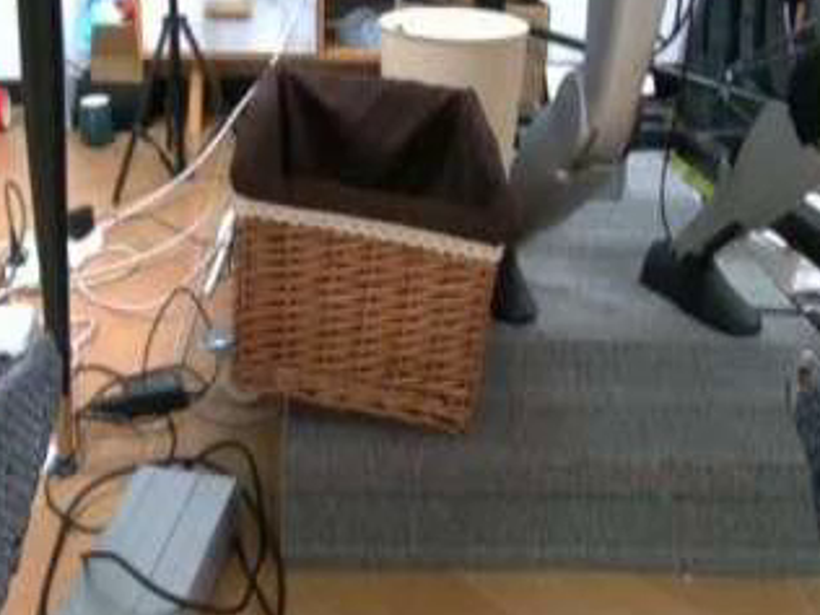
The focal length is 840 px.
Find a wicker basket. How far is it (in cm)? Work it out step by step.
Position in the image: (359, 312)
Opposite edges: (237, 291), (484, 339)
Size in pixels = sqrt((484 - 237)^2 + (339 - 291)^2) = 252 px
Physical size ≈ 28.3 cm
Depth = focal length * physical size / size in pixels = 840 * 28.3 / 252 = 94.3 cm
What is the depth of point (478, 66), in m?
1.283
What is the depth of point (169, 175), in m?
2.043
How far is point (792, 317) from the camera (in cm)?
121.6
